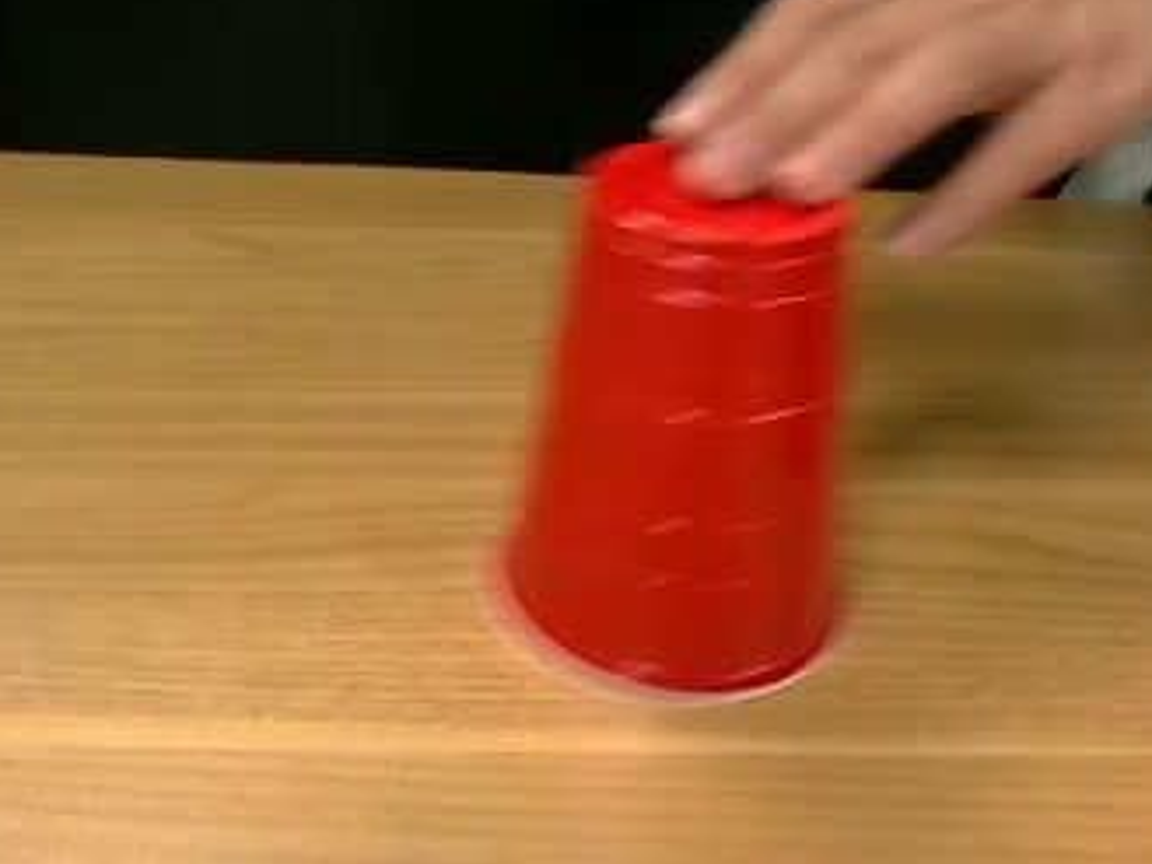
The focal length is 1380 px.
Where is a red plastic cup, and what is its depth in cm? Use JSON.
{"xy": [670, 561], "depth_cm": 32.0}
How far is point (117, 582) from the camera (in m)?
0.356
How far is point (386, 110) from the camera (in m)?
0.677
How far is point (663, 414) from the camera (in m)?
0.306
